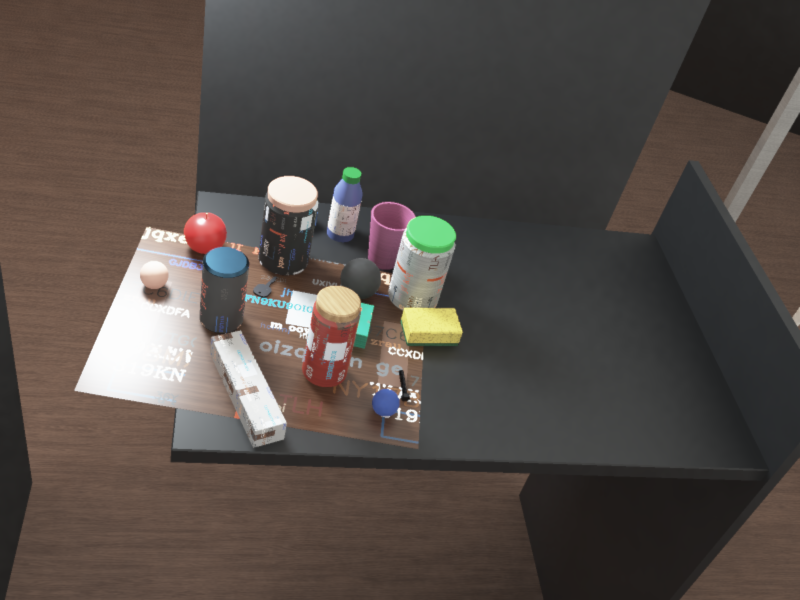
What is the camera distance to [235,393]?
1.20 metres

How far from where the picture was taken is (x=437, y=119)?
1756 mm

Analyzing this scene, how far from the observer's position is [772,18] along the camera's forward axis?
4.02 m

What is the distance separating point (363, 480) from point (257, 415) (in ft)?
3.88

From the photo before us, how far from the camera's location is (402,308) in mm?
1422

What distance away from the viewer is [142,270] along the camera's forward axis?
1.33m

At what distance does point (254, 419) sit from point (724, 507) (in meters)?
0.80

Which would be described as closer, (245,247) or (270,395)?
(270,395)

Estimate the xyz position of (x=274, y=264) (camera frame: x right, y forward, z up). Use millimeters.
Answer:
(-204, 1415, 58)

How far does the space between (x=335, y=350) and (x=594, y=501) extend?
3.100 ft

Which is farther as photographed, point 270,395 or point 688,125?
point 688,125

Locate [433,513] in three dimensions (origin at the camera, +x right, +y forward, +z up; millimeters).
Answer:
(87, 2274, -556)

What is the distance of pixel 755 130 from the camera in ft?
13.91

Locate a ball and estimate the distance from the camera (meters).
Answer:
[385,402], 1.236 meters

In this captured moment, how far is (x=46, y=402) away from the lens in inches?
89.94

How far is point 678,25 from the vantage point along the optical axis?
1.67m

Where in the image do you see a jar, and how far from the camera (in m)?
[331,336], 1.201 m

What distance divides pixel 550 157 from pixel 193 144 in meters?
1.78

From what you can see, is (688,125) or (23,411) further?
(688,125)
